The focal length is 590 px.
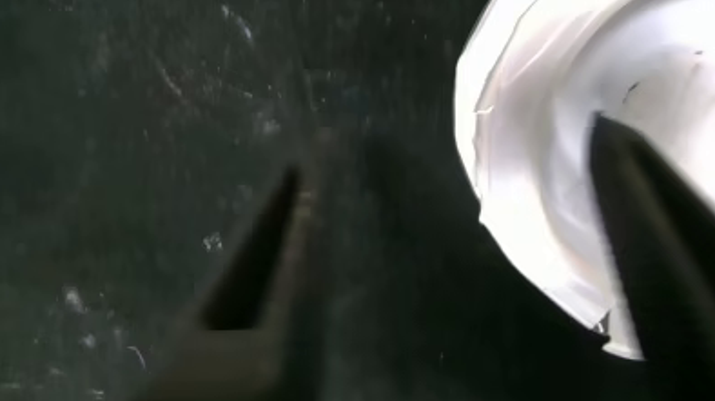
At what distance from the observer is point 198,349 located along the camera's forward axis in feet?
0.26

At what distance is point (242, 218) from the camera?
0.16m

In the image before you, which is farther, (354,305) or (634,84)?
(354,305)

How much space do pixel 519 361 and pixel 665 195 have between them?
4.03 inches

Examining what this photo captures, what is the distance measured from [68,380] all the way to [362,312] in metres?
0.09

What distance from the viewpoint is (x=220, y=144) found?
153 mm

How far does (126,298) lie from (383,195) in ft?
0.26

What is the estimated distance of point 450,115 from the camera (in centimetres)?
14.7

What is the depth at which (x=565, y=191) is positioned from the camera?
128 mm

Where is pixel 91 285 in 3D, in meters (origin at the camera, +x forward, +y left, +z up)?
(0.171, 0.073, -0.023)

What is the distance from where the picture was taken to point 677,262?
0.266ft

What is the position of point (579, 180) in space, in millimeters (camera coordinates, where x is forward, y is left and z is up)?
(129, -50, 4)

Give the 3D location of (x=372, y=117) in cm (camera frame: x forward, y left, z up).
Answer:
(14.8, -0.4, 2.1)

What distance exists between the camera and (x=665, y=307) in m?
0.08

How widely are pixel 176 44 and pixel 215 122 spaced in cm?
2.1

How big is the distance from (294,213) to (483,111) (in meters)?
0.04

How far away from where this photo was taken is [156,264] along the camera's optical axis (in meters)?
0.17

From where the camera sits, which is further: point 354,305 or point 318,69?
point 354,305

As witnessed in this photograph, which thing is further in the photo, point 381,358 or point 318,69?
point 381,358

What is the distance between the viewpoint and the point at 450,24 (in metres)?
0.14

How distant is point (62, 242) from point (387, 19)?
0.345 feet

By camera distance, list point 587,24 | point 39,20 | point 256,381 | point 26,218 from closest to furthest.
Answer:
point 256,381
point 587,24
point 39,20
point 26,218

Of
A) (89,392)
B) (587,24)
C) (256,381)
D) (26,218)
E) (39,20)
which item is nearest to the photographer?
(256,381)
